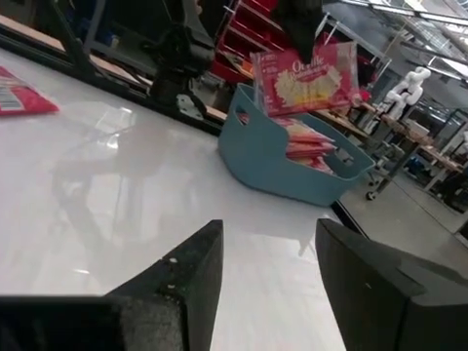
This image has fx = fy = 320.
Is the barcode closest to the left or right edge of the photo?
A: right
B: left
B
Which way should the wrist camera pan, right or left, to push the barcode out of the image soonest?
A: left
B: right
B
